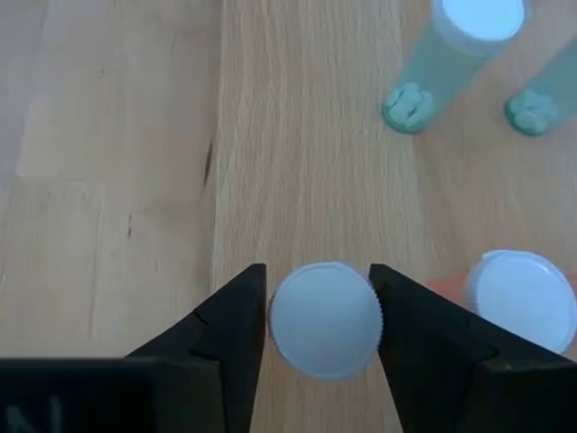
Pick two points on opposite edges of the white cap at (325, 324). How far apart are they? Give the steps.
Actual size ≈ 2.7 cm
Edge pixels: (325, 262), (325, 379)
Size in pixels = 379 - 262 = 117 px
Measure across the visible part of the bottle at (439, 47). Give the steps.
Actual size ≈ 2.4 cm
Edge pixels: (422, 31), (472, 78)
Size in pixels = √((472 - 422)² + (78 - 31)²) = 69 px
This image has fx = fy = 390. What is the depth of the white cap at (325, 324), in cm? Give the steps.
Distance from the camera = focal length · actual size / size in pixels = 390 · 2.7 / 117 = 9.0 cm
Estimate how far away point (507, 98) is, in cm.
18.8
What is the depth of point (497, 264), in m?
0.097
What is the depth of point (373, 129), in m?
0.176
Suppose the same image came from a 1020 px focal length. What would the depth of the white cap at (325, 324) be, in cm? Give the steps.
Distance from the camera = focal length · actual size / size in pixels = 1020 · 2.7 / 117 = 23.5 cm
